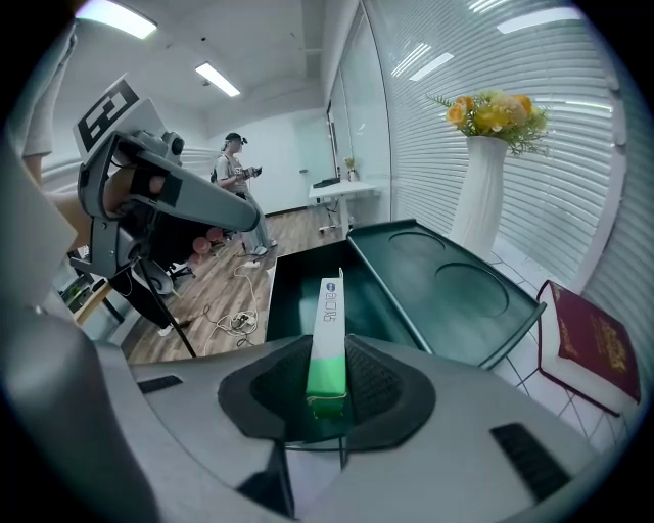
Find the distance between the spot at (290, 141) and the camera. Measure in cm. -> 308.2 centimetres
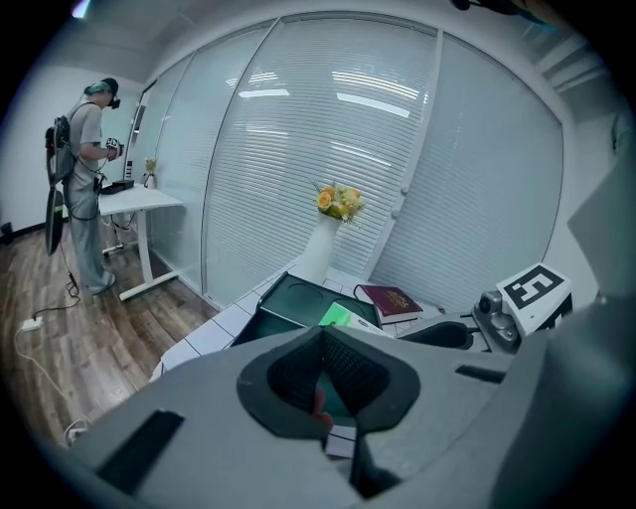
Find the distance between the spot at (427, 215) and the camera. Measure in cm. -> 56.7 centimetres
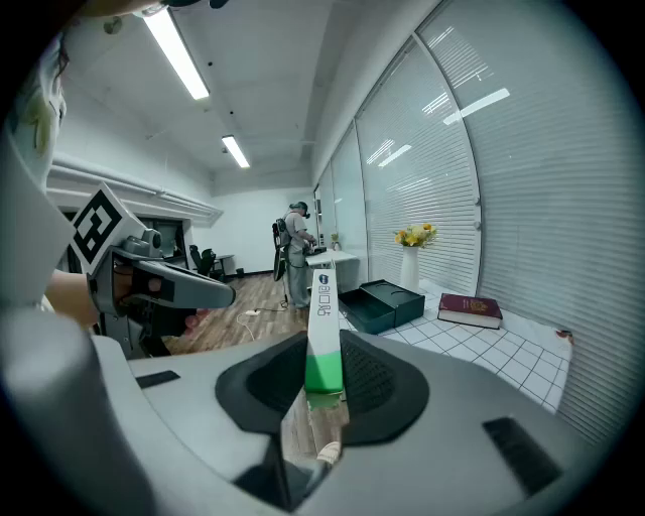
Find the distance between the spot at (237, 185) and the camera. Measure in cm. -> 384.7 centimetres
